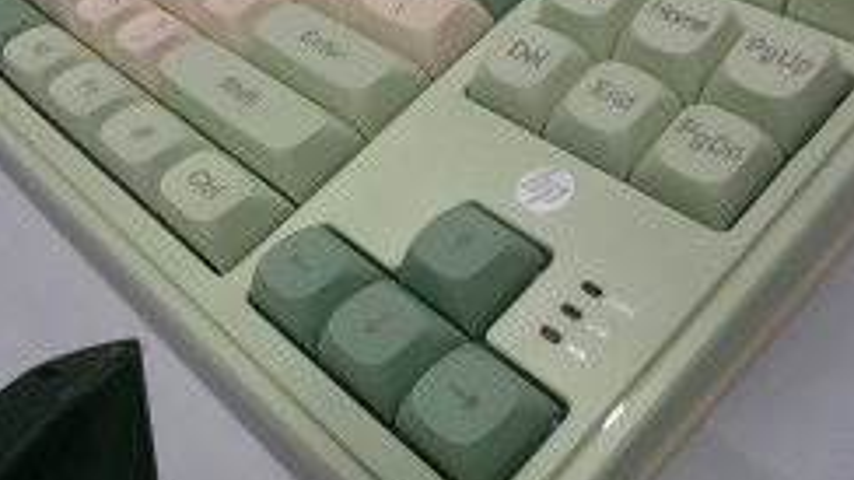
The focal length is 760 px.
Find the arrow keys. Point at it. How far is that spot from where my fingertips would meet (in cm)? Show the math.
Where the fingertips would meet: pixel (510, 355), depth ≈ 11.2 cm
Arrow keys: pixel (411, 320), depth ≈ 11.6 cm
Forward = object depth − fingertip depth = 11.6 − 11.2 = 0.4 cm
Right of the fingertips ≈ -1.5 cm
Down from the fingertips ≈ -0.5 cm
Total distance = √(forward² + right² + down²) = √(0.4² + (-1.5)² + (-0.5)²) = 1.6 cm
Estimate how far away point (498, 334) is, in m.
0.117
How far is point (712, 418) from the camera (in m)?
0.130
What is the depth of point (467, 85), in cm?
14.6
